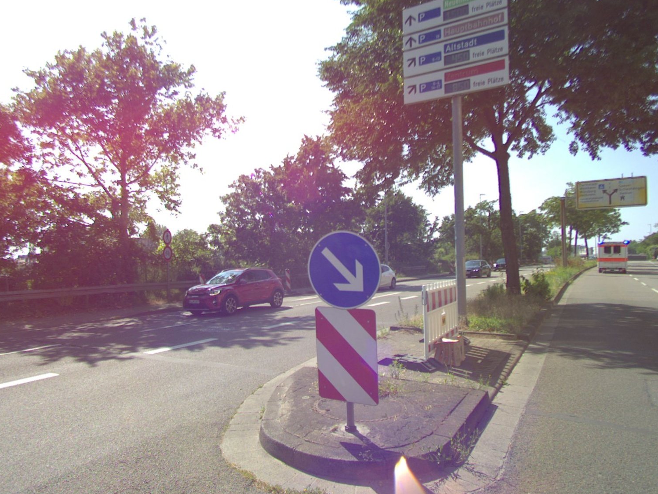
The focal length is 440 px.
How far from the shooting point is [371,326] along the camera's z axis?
1082 cm

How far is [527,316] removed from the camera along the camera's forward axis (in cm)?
1029

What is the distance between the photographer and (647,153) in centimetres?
1383

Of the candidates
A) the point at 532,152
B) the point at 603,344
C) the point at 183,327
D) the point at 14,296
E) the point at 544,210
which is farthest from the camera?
the point at 544,210

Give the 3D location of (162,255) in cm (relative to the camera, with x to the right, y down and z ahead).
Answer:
(-774, 40, 1974)

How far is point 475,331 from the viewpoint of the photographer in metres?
8.92

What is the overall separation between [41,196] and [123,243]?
4.62 m

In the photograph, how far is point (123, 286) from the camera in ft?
66.3

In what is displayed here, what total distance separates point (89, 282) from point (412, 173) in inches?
584

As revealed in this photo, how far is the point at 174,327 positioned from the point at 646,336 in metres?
10.9

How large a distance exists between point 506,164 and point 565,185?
40.4 metres

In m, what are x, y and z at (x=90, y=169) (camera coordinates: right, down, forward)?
(-11.57, -3.65, 20.29)

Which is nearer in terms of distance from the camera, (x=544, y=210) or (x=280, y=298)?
(x=280, y=298)

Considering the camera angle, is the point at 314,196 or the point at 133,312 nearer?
the point at 133,312

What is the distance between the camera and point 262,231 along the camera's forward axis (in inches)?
1180

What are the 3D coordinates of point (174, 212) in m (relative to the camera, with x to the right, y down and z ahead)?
(-7.76, -1.70, 21.39)

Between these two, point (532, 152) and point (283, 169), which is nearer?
point (532, 152)

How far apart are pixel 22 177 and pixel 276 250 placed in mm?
14249

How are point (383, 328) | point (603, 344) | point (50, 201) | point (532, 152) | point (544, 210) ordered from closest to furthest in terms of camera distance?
1. point (603, 344)
2. point (383, 328)
3. point (532, 152)
4. point (50, 201)
5. point (544, 210)

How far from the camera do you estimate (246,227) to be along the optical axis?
31.0 meters

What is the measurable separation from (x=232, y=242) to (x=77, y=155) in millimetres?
10872

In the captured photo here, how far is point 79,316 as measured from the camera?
1447cm

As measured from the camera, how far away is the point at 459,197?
31.4ft
